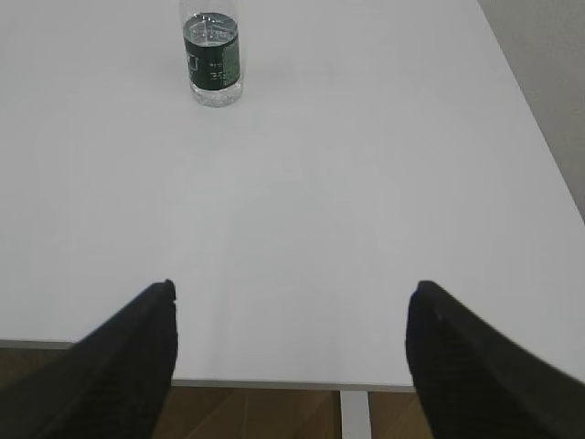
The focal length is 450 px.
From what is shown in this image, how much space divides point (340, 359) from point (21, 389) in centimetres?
29.9

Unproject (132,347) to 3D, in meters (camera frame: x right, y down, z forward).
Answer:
(-0.032, 0.029, 0.089)

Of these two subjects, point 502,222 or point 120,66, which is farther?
point 120,66

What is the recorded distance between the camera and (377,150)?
0.488 metres

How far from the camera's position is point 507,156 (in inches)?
19.53

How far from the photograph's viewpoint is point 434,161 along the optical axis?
0.484 meters

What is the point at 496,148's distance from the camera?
50.3cm

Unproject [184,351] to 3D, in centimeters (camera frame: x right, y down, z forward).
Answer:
(-8.4, 11.2, 34.2)

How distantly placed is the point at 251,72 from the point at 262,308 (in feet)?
1.028

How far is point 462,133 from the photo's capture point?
515 millimetres

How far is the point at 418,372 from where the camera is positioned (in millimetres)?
111

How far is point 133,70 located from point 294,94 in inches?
7.67

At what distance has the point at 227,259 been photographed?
1.289ft

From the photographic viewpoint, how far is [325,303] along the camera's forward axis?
0.374 m

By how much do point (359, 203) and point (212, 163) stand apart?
15.5 cm

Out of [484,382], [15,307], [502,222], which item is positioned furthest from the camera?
[502,222]

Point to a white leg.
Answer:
(354, 413)
